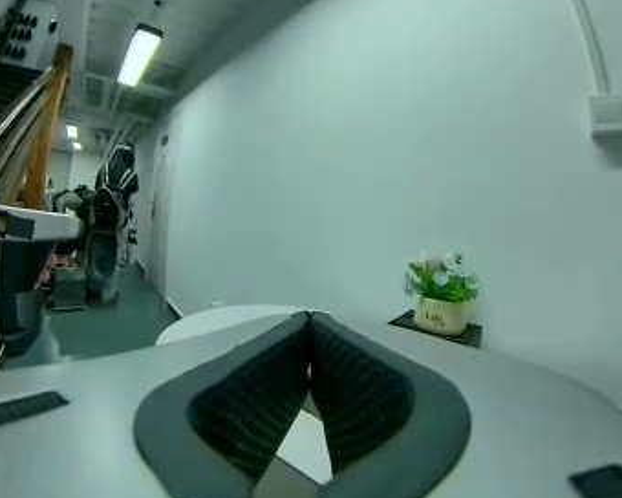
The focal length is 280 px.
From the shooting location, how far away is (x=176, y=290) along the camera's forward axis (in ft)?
8.508

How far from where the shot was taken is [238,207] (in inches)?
63.15

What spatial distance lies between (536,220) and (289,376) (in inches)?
28.12

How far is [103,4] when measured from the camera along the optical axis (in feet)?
4.583

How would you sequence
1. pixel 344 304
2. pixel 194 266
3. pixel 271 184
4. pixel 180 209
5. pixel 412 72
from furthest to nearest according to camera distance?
pixel 180 209, pixel 194 266, pixel 271 184, pixel 344 304, pixel 412 72

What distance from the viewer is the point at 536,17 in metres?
0.439

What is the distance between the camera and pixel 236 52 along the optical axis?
1.669m

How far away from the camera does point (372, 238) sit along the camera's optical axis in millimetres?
920

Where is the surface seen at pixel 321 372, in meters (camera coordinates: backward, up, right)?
(-0.112, -0.050, 0.004)

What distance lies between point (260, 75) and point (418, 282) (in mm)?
1448

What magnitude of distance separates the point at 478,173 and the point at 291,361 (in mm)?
743

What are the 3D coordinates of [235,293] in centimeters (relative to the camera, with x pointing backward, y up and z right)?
(-166.1, -27.6, -45.2)

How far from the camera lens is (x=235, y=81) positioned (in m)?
1.667

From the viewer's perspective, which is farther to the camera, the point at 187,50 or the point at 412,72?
the point at 187,50

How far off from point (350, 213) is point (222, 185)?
1121 mm

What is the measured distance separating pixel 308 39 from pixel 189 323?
1307 mm

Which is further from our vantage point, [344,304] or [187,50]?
[187,50]

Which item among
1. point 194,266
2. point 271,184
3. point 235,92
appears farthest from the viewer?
point 194,266

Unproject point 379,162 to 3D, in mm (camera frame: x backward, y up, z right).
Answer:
(-874, 285, 231)

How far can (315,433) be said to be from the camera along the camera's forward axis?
0.435 m

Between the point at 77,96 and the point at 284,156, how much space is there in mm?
4182

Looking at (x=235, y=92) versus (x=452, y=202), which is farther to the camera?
(x=235, y=92)

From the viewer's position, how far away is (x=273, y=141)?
4.352 ft
